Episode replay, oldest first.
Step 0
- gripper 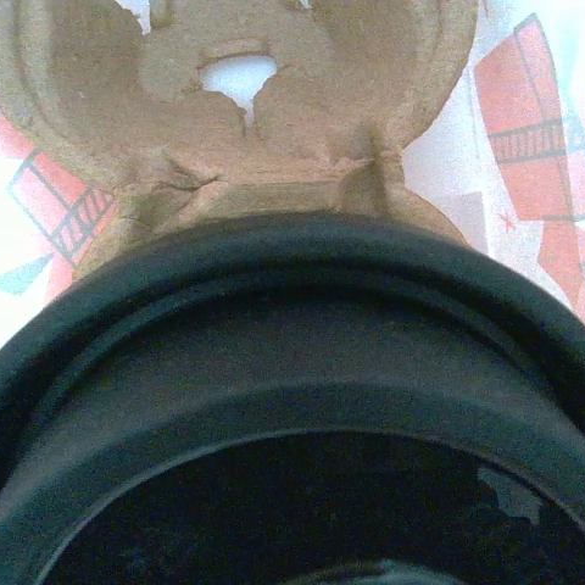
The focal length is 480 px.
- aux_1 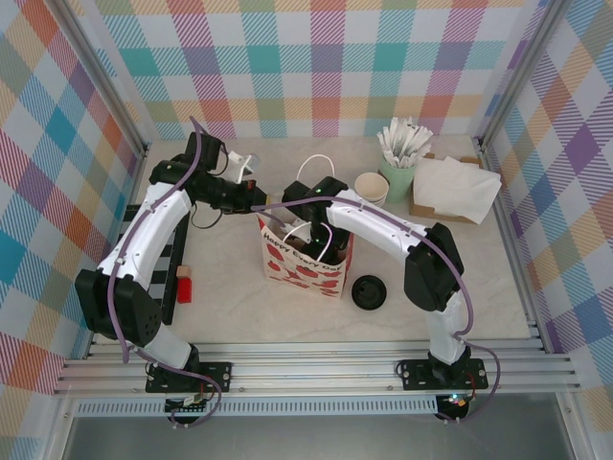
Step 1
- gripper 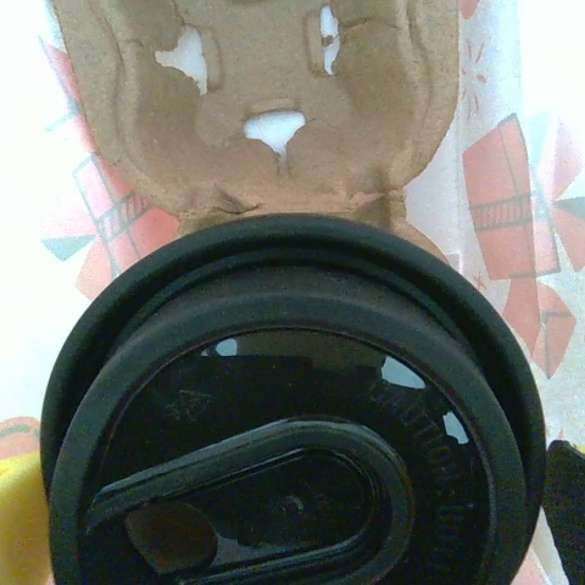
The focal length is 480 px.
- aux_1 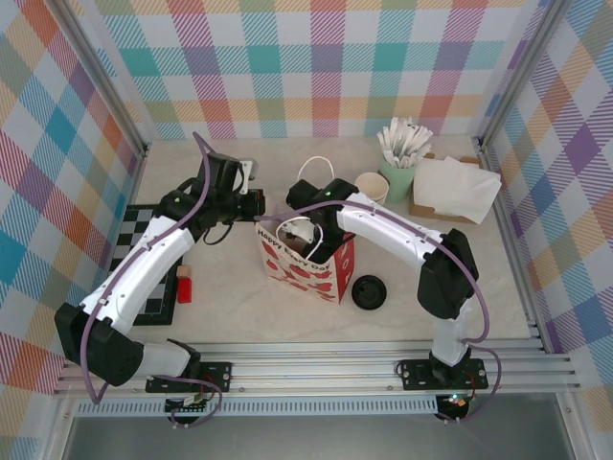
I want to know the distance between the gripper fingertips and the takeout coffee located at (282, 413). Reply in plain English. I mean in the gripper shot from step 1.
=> The gap between the jaw tips and the takeout coffee located at (282, 413) is about 23 mm.
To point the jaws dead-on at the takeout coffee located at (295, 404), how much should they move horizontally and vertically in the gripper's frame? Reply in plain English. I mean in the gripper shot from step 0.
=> Aligning the claw with the takeout coffee located at (295, 404) in the end effector's frame takes 2 mm to the left and 29 mm up.
